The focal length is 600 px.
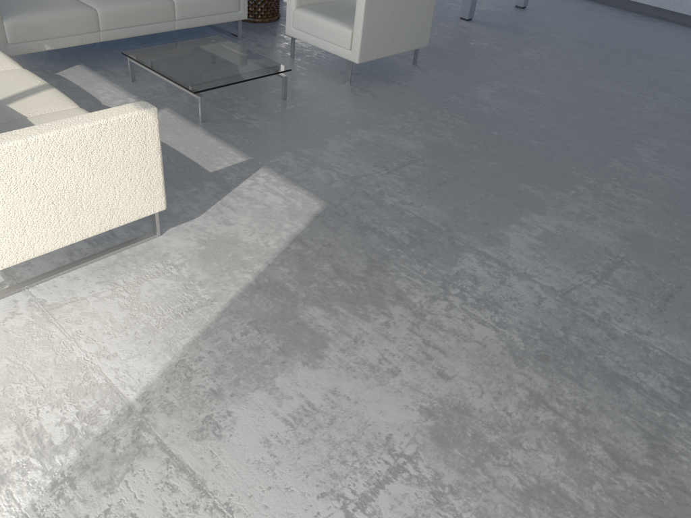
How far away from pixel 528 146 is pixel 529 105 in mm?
707

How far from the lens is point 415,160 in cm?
334

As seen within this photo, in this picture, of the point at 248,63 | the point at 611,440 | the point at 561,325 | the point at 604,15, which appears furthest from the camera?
the point at 604,15

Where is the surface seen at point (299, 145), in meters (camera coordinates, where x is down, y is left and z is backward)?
(-0.64, 0.26, -3.35)

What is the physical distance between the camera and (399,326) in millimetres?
2229

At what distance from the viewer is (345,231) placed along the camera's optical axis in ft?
8.88

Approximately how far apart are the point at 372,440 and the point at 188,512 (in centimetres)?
56

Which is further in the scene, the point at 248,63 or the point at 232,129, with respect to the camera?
the point at 248,63

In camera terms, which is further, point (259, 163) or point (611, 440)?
point (259, 163)

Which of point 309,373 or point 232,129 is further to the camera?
point 232,129

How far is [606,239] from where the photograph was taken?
2.87 meters

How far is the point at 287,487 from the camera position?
165 cm

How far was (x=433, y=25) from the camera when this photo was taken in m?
5.67

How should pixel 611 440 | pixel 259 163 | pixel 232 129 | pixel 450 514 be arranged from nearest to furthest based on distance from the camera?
1. pixel 450 514
2. pixel 611 440
3. pixel 259 163
4. pixel 232 129

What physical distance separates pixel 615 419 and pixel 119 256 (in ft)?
6.29

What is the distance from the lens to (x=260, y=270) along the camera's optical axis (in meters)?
2.41

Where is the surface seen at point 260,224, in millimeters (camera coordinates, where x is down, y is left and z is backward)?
(-156, 382, -2679)

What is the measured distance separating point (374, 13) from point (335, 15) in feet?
1.12

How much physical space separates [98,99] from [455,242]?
2.33 metres

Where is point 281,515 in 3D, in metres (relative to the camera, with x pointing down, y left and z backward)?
(0.68, 0.17, -1.58)

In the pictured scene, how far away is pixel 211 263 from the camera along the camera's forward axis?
7.94ft

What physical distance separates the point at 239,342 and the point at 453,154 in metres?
1.92

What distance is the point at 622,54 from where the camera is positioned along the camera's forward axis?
553 centimetres
